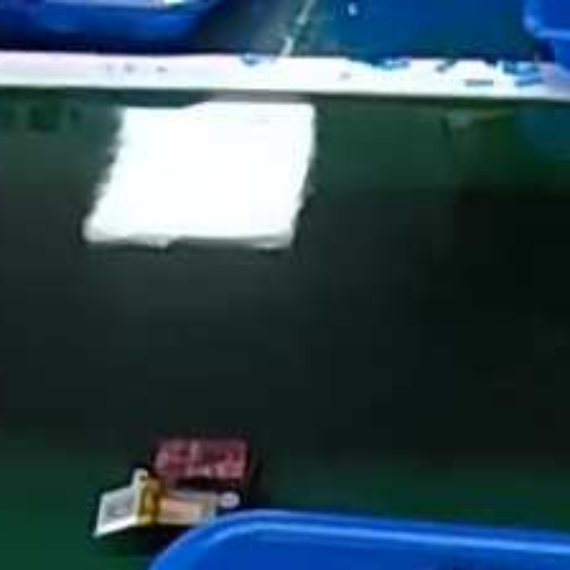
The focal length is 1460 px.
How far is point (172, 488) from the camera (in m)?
0.472
